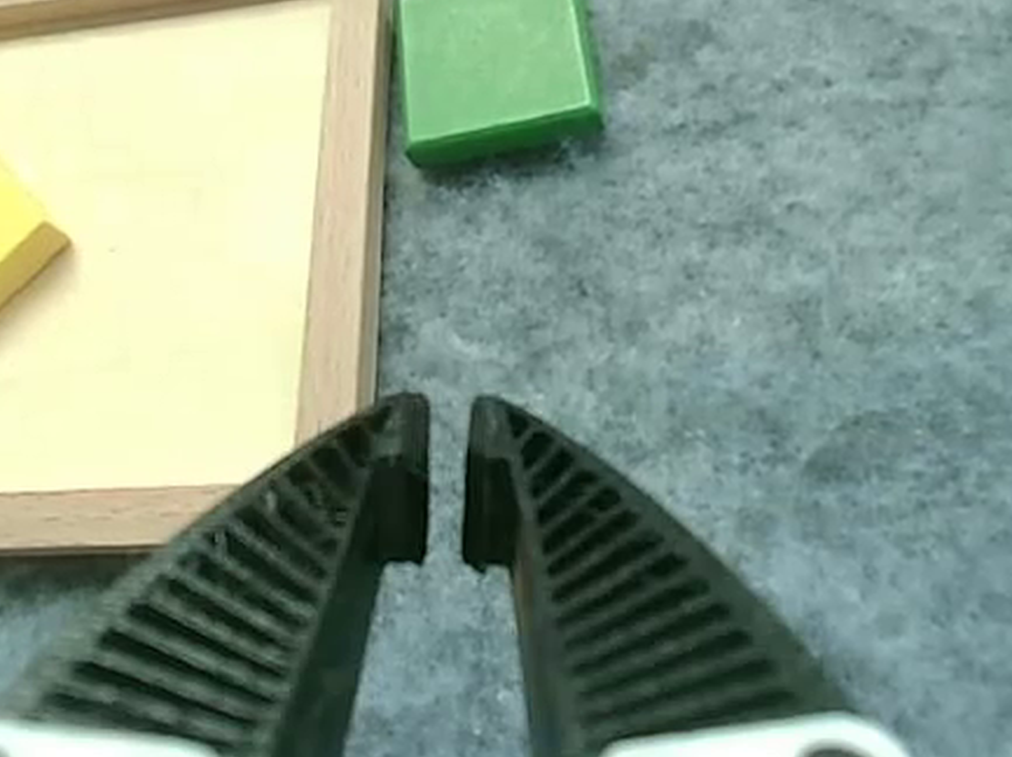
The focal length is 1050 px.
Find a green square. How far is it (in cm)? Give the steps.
Pixel: (496, 47)
Edge pixels: (403, 83), (590, 42)
Size in the image = sqrt((590 - 403)^2 + (83 - 42)^2) = 191 px
Real size: about 3.4 cm
Distance from the camera = focal length * real size / size in the image = 1050 * 3.4 / 191 = 18.7 cm
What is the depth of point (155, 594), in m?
0.092
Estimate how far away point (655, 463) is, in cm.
16.1
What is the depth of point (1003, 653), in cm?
14.1
